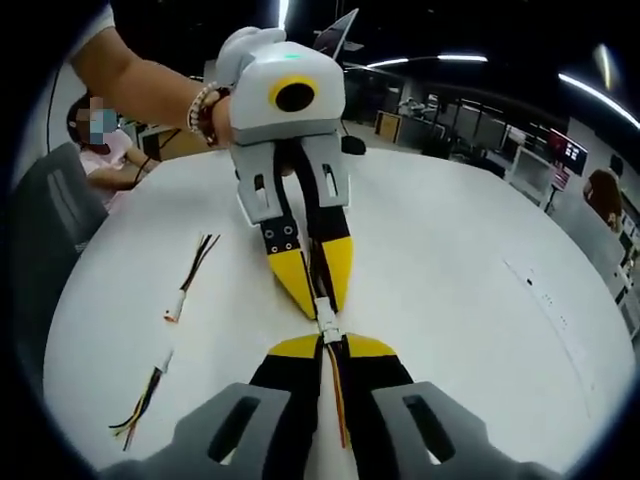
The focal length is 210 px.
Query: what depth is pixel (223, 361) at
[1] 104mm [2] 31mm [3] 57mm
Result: 1
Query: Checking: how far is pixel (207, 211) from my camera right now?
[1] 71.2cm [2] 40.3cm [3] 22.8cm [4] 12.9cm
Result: 3
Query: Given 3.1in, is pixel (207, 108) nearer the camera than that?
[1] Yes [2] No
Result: 2
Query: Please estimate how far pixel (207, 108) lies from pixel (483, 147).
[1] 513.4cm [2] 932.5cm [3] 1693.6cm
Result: 1
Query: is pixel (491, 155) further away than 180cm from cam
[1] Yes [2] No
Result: 1
